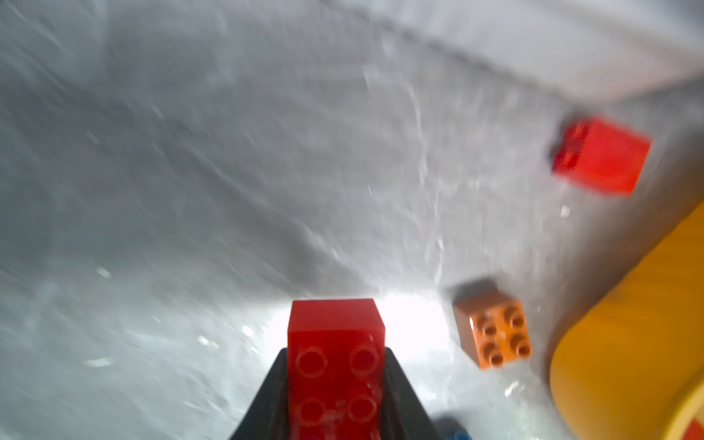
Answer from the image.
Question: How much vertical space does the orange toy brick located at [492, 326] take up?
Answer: approximately 0.9 inches

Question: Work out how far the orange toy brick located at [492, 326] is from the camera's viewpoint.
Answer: approximately 5.4 inches

